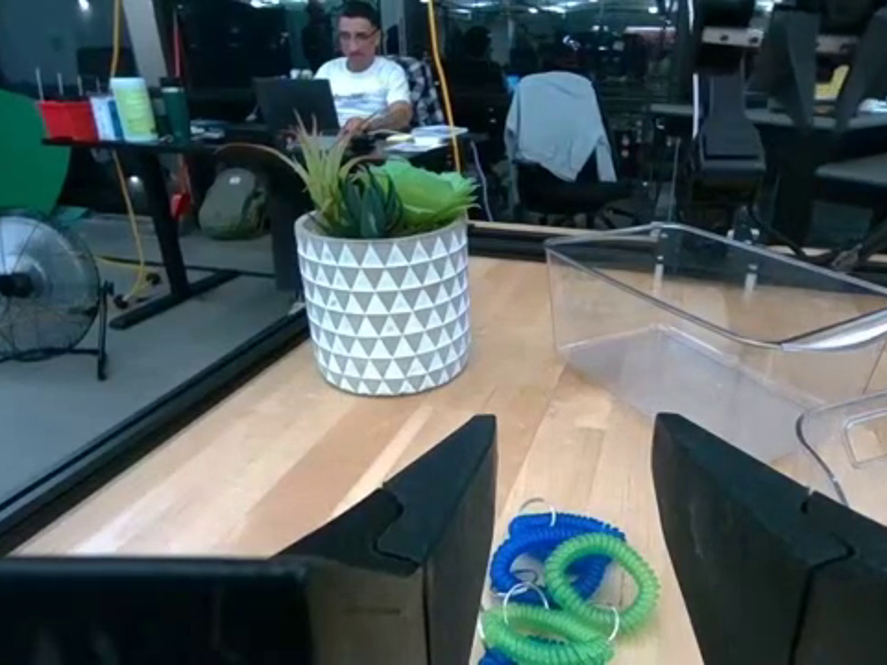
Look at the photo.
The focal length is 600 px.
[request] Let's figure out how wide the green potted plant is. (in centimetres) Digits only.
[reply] 12.2
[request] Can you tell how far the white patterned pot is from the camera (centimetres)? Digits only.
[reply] 42.6
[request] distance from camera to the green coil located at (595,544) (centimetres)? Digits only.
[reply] 29.7
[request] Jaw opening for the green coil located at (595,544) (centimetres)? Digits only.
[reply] 5.2
